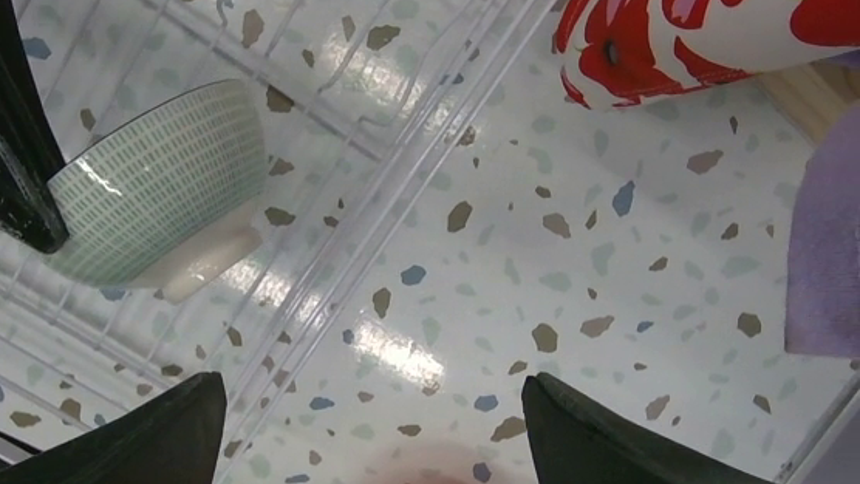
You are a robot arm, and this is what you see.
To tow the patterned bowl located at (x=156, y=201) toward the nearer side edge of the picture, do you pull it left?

yes

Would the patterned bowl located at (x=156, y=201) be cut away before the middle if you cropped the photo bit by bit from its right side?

no

